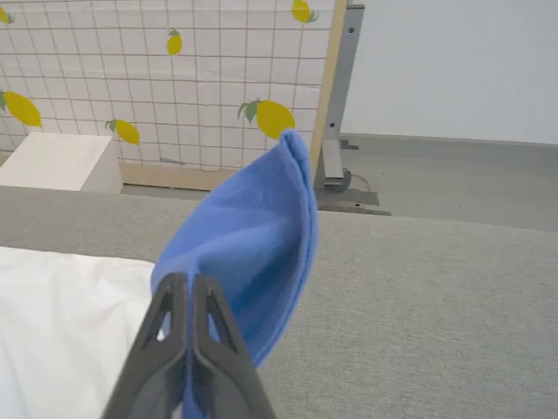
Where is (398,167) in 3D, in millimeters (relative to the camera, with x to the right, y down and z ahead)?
(278, -98, 1137)

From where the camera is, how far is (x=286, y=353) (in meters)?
0.329

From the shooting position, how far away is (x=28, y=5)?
762 mm

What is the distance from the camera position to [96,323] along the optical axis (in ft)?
0.982

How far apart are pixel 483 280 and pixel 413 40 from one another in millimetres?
690

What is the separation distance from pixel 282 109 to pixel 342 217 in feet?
1.571

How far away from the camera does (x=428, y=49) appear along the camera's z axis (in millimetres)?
983

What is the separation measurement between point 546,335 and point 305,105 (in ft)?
2.024

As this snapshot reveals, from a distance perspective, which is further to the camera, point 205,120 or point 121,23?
point 205,120

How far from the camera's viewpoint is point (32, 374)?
0.274 metres

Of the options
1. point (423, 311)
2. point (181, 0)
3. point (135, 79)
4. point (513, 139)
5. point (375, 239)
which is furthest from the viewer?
point (513, 139)

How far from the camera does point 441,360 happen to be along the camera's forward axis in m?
0.344

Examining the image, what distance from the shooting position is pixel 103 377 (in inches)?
10.49

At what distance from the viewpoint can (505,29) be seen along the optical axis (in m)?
0.960

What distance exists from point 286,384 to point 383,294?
12.5 centimetres

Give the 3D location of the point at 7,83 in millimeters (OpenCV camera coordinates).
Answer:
(-600, -292, 867)

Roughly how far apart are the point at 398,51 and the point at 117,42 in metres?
0.576

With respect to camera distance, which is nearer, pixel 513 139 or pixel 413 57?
pixel 413 57

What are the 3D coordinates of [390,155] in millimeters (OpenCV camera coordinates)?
(263, -129, 1150)

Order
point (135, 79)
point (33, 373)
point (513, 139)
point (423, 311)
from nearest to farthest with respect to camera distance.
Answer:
point (33, 373) < point (423, 311) < point (135, 79) < point (513, 139)

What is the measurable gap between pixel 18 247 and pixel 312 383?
0.309 m

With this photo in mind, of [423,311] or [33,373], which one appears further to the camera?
[423,311]

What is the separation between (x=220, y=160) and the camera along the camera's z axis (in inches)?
38.73
